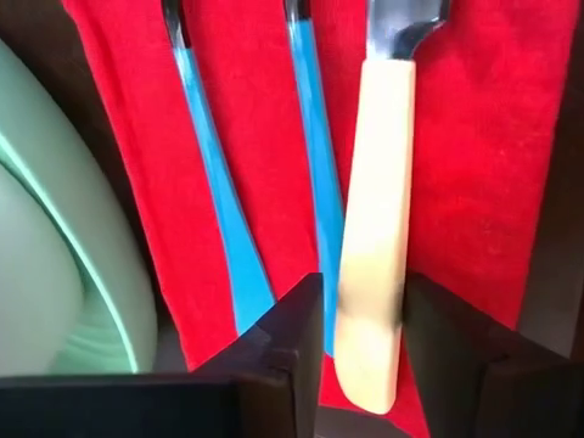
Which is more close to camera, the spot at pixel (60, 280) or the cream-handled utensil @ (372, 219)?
The cream-handled utensil @ (372, 219).

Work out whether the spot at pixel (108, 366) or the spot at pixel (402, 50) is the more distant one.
The spot at pixel (108, 366).

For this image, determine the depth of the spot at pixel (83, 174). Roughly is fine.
Approximately 125 mm.

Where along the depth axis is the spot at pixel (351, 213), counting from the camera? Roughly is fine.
Approximately 98 mm.

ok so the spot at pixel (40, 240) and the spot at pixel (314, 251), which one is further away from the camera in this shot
The spot at pixel (40, 240).

